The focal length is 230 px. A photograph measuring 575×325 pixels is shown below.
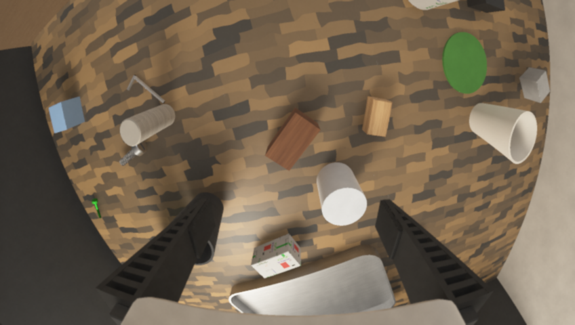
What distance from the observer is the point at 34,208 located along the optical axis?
0.819 feet

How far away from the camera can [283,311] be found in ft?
1.501

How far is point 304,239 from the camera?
36.4 cm

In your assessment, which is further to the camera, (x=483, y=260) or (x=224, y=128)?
(x=483, y=260)

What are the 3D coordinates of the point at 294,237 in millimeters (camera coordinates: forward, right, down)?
(363, 12, 123)

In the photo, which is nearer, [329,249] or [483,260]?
[329,249]

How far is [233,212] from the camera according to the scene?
1.134 feet

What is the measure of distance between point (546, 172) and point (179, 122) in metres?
0.735

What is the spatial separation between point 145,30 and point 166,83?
8.6cm

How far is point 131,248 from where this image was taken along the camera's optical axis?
398mm

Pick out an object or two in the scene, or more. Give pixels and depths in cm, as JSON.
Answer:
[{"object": "cylinder", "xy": [340, 194], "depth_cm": 24.8}, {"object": "hex key", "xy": [145, 87], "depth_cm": 26.4}, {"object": "bolt", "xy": [134, 152], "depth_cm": 28.3}, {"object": "box", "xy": [276, 256], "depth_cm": 32.6}, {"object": "coaster", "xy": [464, 62], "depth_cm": 23.8}, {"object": "block", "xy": [292, 139], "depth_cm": 26.3}]

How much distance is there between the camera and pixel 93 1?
20.6 cm

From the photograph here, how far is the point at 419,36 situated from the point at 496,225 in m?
0.454

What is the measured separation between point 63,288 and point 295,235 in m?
0.506

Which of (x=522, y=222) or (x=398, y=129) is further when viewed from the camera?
(x=522, y=222)

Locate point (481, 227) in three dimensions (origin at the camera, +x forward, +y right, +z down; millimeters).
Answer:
(362, 419, 142)

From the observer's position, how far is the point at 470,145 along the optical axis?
11.46 inches

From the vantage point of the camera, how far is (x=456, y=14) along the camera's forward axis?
214mm
